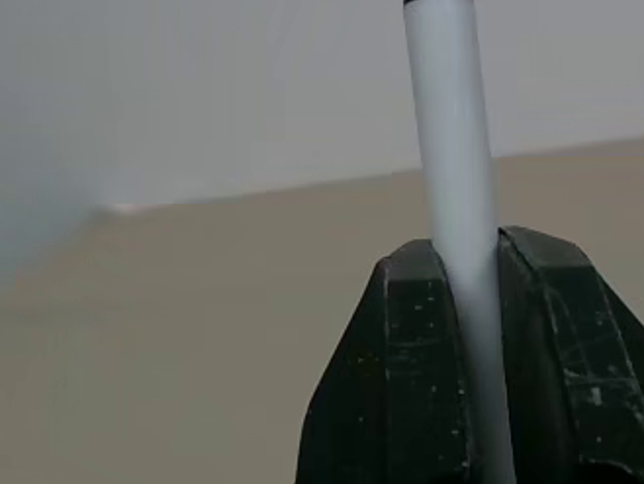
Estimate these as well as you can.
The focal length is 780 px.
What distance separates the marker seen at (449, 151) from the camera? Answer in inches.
3.6 in
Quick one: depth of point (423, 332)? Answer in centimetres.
7.1 cm
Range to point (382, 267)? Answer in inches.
3.2 in
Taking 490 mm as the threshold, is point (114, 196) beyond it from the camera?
yes
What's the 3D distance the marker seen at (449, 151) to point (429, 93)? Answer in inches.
0.3 in
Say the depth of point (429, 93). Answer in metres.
0.092 m
